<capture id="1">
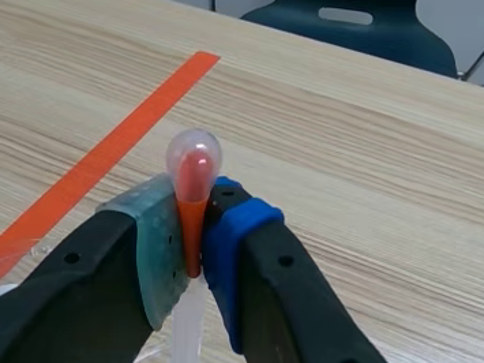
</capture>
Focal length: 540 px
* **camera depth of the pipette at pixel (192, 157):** 0.109 m
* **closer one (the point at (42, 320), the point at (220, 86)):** the point at (42, 320)
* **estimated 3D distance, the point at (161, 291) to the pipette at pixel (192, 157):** 0.029 m
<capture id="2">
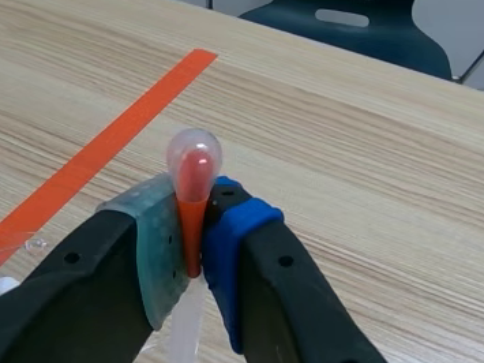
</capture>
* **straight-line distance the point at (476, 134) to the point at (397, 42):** 0.722 m
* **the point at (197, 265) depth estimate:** 0.124 m
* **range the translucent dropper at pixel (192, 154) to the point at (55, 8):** 0.387 m
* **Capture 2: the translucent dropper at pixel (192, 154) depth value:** 0.109 m
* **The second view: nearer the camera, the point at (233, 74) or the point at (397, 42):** the point at (233, 74)
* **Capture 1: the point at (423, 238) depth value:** 0.291 m
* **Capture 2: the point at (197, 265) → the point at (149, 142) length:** 0.216 m
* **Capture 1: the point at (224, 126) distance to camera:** 0.350 m
